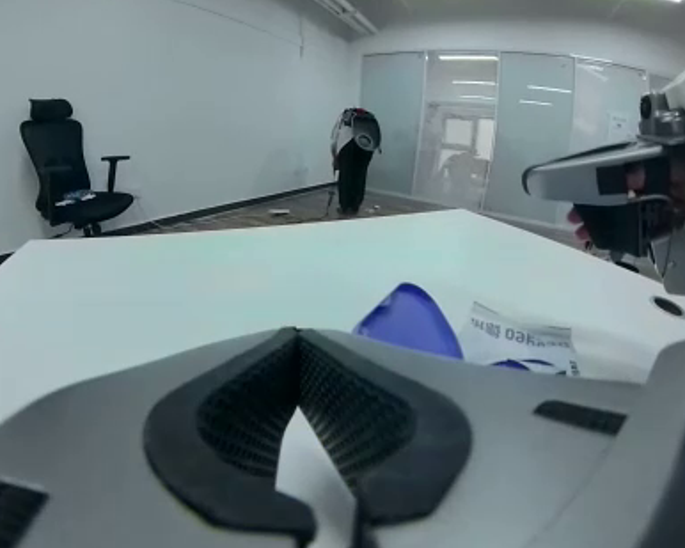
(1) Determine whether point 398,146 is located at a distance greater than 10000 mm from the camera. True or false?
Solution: false
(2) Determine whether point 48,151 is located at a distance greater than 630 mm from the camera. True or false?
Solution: true
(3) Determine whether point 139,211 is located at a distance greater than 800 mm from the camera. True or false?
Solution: true
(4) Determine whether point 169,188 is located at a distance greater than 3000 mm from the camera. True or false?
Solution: false
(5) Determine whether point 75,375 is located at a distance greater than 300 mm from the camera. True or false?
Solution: false
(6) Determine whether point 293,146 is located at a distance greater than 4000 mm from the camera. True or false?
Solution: false
